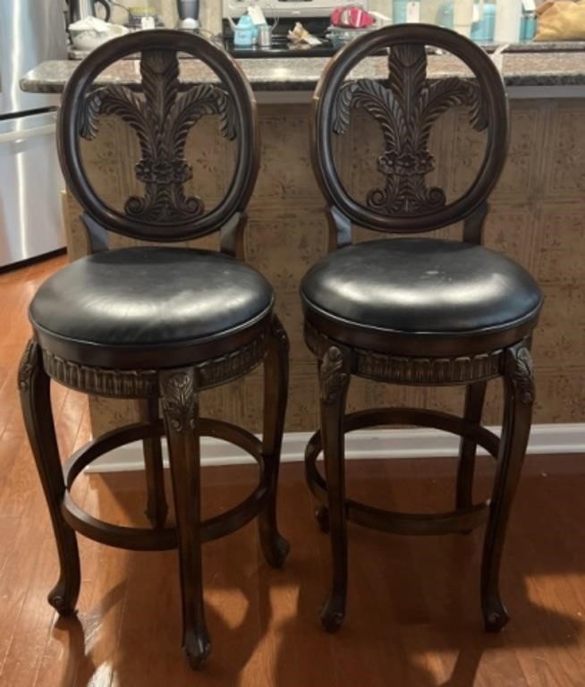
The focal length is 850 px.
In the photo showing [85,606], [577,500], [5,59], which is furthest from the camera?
[5,59]

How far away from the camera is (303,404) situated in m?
2.14

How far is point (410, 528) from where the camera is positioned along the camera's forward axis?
1.55 metres

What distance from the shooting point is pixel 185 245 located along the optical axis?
2006 mm

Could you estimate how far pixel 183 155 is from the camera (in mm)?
1686

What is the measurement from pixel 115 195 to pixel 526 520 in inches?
46.6

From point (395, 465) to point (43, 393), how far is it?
3.27 feet

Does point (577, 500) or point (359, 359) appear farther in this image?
point (577, 500)

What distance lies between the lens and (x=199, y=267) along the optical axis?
150cm

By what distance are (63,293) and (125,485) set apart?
790mm

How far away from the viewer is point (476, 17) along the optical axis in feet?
12.3

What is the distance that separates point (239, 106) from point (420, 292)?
51cm

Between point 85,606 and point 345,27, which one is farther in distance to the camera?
point 345,27

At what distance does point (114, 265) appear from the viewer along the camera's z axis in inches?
59.8

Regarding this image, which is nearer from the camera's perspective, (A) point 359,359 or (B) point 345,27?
(A) point 359,359

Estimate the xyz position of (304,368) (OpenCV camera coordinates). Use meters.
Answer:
(0.03, 0.06, 2.11)

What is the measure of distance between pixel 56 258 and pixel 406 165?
255 centimetres

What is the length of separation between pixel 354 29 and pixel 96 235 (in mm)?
2710

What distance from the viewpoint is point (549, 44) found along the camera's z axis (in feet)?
11.9

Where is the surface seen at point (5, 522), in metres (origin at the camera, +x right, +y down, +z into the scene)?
(-0.65, 0.41, 1.93)

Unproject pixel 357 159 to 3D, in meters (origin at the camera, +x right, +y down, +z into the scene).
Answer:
(0.15, -0.41, 1.92)

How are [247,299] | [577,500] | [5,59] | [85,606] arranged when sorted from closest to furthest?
[247,299] → [85,606] → [577,500] → [5,59]

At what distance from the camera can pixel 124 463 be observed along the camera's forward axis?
213 centimetres
